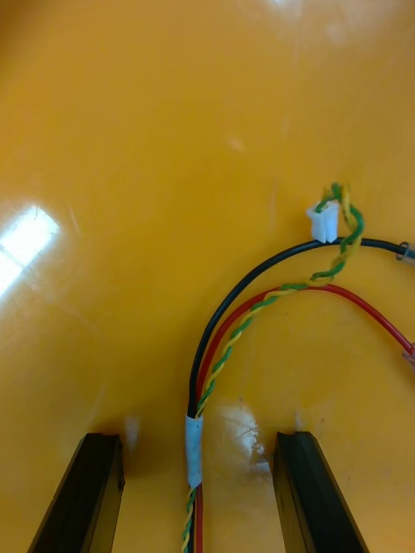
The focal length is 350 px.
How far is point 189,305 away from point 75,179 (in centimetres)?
4.1

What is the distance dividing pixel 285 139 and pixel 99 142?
0.04 meters

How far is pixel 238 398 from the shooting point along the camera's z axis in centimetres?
9.8

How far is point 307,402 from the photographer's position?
9.9 cm

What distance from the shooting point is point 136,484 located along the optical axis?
4.18 inches

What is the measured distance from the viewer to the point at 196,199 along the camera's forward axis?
0.268 feet

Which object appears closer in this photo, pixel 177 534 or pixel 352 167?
pixel 352 167

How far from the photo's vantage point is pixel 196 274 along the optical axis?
0.09 meters

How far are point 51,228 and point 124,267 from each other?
0.065 feet

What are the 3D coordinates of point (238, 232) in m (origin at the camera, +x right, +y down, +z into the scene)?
(0.007, -0.011, 0.084)

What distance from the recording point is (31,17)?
70mm

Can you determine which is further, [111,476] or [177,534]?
[177,534]

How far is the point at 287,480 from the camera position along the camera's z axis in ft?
0.29

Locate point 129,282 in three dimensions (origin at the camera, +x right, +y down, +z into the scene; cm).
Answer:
(-2.0, 0.2, 8.7)

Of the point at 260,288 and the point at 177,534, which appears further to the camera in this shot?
the point at 177,534

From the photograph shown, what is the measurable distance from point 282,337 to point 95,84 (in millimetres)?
76

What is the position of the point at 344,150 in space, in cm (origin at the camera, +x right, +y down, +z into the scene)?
(3.2, -2.9, 8.0)

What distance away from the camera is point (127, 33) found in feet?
0.23

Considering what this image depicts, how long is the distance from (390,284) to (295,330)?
2.7cm

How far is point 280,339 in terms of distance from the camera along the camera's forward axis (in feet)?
0.30

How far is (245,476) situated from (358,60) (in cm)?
11.5
